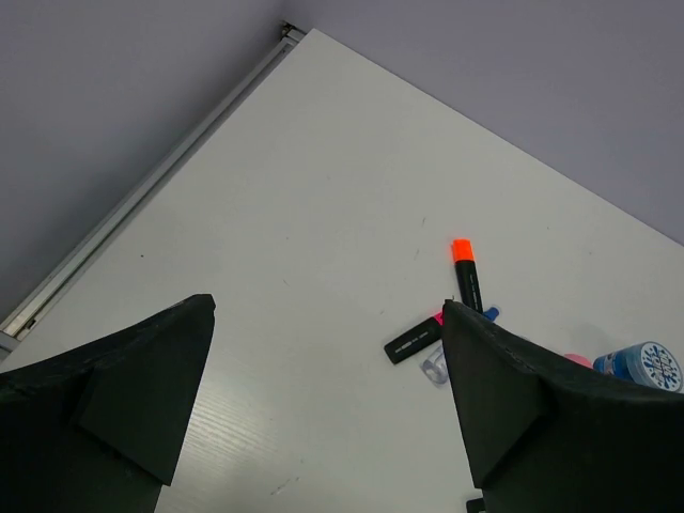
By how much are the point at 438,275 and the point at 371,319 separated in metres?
0.12

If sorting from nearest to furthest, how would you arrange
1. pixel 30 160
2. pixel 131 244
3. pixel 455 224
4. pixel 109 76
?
pixel 30 160, pixel 109 76, pixel 131 244, pixel 455 224

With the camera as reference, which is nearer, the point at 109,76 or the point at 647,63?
the point at 109,76

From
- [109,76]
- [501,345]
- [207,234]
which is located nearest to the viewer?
[501,345]

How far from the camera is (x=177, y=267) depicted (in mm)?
436

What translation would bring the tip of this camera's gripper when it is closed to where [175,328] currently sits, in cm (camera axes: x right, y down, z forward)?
(-4.0, 0.2, -3.3)

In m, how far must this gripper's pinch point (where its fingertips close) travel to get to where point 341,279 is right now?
0.34

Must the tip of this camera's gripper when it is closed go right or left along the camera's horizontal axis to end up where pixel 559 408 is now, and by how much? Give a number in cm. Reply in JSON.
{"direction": "right", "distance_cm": 4.2}

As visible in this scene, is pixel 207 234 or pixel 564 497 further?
pixel 207 234

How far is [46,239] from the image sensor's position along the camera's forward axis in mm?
403

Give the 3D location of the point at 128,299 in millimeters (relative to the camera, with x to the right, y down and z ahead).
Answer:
(-208, 38, 406)

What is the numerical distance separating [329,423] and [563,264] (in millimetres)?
432

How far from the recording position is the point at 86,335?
380mm

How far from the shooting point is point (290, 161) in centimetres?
54.7

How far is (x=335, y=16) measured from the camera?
67.0 cm

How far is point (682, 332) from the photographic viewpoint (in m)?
0.64

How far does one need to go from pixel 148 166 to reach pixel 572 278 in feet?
1.98

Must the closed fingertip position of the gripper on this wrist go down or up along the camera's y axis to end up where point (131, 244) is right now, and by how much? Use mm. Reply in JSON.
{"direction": "up", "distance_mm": 34}

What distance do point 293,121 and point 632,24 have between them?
1.493 feet

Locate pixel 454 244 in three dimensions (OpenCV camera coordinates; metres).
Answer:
(0.151, -0.022, 0.561)

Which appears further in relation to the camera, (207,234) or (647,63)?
(647,63)

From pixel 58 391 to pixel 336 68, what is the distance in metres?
0.68

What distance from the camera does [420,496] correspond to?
16.03 inches

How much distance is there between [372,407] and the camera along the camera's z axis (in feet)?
1.42

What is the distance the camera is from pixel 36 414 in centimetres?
6.4

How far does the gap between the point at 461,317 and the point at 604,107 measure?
65.6 cm

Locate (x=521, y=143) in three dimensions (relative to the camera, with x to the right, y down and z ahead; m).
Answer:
(0.306, -0.200, 0.714)
